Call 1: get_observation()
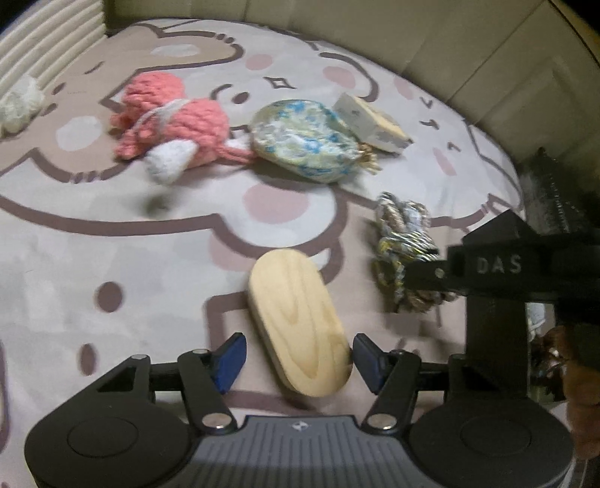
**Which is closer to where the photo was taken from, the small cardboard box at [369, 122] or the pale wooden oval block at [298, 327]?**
The pale wooden oval block

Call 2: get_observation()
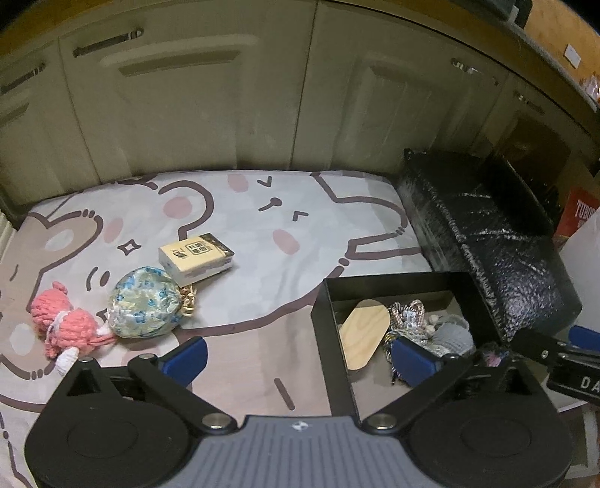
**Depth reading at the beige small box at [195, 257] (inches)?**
11.3 inches

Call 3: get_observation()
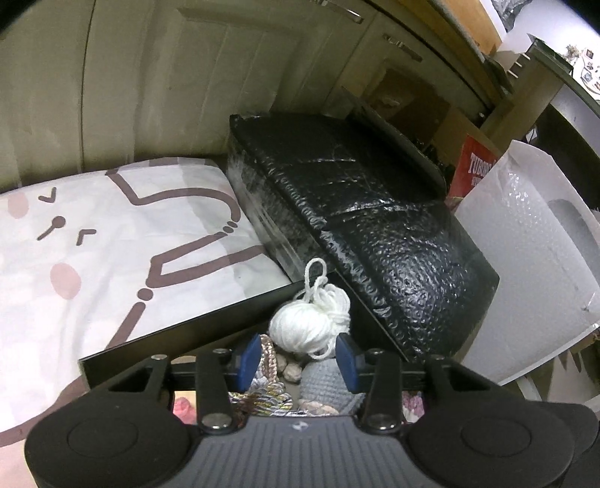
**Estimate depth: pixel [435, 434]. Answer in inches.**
2.0 inches

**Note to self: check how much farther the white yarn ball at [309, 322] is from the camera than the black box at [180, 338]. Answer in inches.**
1.3 inches

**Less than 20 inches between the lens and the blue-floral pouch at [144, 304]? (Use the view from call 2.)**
Yes

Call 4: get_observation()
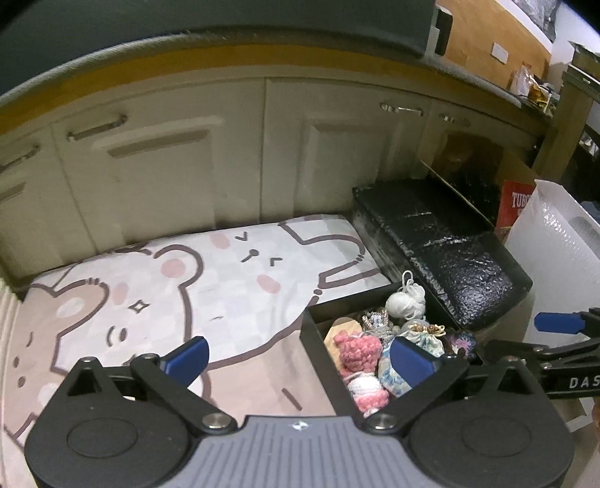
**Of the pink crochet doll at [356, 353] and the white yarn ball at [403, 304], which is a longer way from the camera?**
The white yarn ball

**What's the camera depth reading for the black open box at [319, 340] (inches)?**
12.5 inches

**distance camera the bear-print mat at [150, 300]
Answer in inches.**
15.8 inches

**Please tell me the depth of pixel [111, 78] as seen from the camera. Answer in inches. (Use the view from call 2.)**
9.6 inches

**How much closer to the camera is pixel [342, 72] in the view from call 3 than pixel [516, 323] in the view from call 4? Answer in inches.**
5.4 inches

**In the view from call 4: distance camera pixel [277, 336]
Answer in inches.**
15.0 inches

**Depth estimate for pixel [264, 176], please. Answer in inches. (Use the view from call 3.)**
10.6 inches

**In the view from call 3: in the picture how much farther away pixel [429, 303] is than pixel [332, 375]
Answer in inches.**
1.9 inches

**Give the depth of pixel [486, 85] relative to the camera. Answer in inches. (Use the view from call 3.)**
18.2 inches

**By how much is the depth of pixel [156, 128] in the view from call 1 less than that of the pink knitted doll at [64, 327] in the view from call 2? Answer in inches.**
1.7 inches

